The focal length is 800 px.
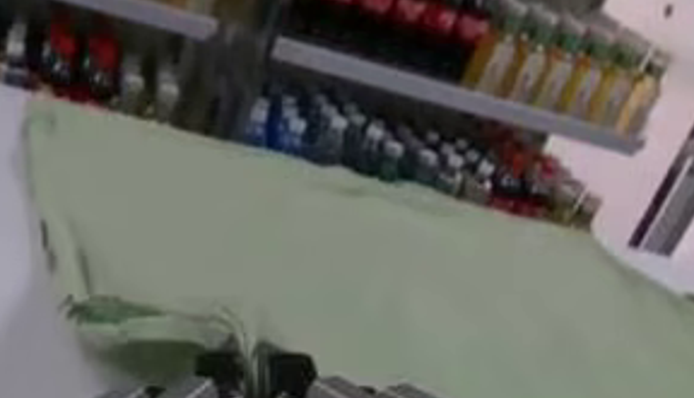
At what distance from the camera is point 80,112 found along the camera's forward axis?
0.590 metres

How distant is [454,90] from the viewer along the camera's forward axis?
5.381ft

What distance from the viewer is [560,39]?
1710mm

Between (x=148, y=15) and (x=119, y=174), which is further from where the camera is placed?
(x=148, y=15)

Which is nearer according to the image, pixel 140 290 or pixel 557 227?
pixel 140 290

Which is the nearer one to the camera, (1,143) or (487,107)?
(1,143)

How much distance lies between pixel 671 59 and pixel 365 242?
148.5 centimetres

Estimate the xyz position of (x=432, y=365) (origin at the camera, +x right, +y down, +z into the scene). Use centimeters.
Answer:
(4.7, 9.5, 47.7)

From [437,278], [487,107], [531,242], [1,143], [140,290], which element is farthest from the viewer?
[487,107]

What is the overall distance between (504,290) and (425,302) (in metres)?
0.097

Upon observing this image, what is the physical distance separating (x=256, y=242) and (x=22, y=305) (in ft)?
0.609

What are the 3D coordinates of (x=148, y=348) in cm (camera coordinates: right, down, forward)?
(-9.2, 6.9, 36.1)

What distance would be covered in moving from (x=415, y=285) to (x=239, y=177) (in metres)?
0.155

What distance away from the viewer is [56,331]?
359 millimetres

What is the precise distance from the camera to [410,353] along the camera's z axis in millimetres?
478

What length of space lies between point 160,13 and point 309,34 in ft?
0.985

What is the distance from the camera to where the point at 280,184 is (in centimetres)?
62.8

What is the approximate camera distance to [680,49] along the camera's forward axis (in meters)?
1.927

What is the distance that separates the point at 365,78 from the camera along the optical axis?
1.580 m

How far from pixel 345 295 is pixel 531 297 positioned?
0.591 ft

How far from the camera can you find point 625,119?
184.0 centimetres

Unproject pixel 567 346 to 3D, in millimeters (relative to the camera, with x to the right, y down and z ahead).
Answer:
(147, 100, 580)

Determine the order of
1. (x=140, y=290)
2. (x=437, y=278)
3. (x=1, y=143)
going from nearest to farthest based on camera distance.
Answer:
(x=140, y=290) < (x=1, y=143) < (x=437, y=278)
